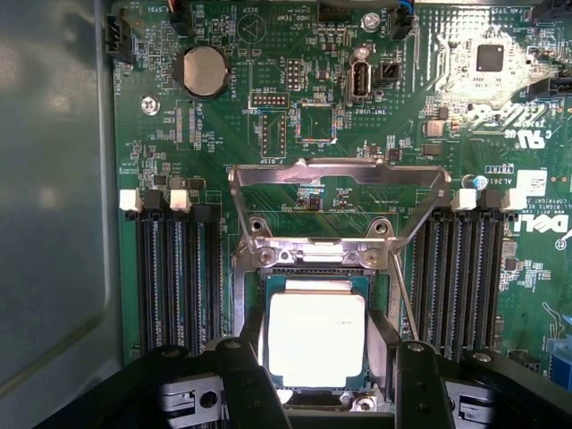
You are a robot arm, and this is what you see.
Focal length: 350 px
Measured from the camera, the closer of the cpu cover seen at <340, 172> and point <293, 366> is the cpu cover seen at <340, 172>.
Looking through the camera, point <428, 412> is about 2.9in away.
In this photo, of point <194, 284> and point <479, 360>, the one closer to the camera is point <479, 360>.
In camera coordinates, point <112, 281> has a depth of 6.2in.
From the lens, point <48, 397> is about 4.7in away.
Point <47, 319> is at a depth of 4.6in.
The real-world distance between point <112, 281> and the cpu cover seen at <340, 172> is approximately 4.7in.
